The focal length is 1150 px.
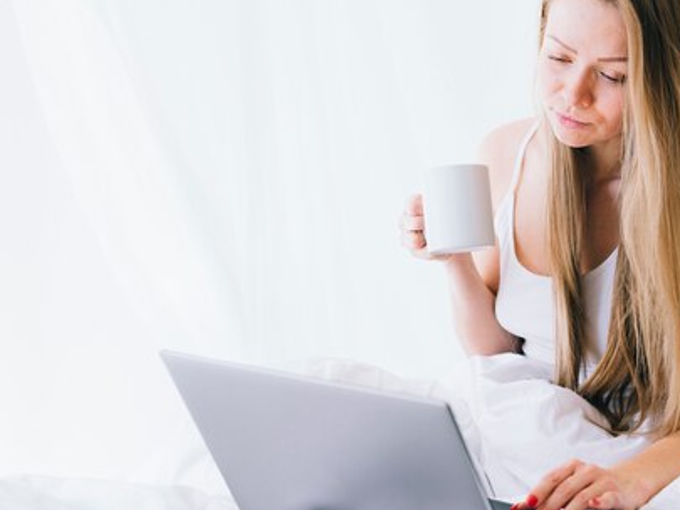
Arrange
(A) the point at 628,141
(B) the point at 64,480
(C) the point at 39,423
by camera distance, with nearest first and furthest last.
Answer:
(B) the point at 64,480 → (A) the point at 628,141 → (C) the point at 39,423

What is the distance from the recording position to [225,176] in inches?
113

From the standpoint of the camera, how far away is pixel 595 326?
177 cm

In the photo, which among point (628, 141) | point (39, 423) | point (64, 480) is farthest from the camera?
point (39, 423)

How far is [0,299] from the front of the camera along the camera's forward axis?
263 cm

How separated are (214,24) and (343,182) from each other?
52 cm

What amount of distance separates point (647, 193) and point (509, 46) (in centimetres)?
143

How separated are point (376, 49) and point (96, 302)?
95 centimetres

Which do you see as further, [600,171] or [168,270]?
[168,270]

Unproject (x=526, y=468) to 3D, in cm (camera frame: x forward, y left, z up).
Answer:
(149, -24, -28)

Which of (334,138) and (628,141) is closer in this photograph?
(628,141)

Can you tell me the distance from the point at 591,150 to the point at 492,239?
16.5 inches

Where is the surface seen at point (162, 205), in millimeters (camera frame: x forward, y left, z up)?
(2731, 424, 118)

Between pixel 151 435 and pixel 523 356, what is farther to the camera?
pixel 151 435

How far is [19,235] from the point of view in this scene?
2.66 meters

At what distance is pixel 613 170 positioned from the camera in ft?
6.09

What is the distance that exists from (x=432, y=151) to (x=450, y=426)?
202 centimetres

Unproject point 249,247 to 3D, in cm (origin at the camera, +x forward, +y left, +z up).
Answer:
(287, 23, 2)

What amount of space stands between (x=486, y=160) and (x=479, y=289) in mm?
317

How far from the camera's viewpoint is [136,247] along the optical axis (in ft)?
8.92

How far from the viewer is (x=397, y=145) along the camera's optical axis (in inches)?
116

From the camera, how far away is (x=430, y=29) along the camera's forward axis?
113 inches

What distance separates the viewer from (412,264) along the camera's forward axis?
2.99 meters
